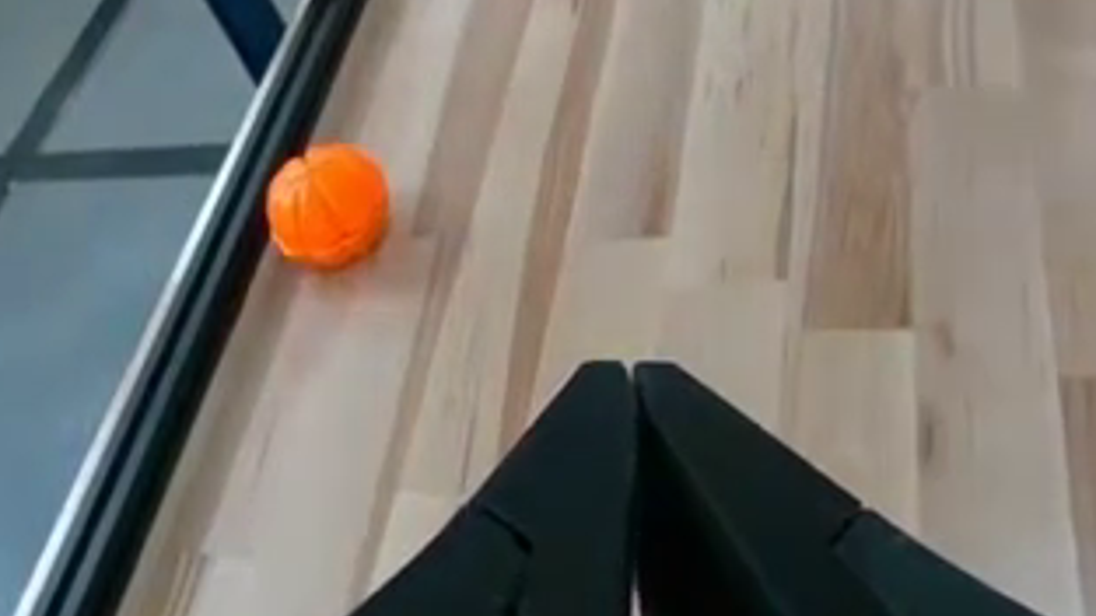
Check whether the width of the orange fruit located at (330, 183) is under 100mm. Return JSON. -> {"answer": true}
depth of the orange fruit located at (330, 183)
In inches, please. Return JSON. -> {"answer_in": 18.5}
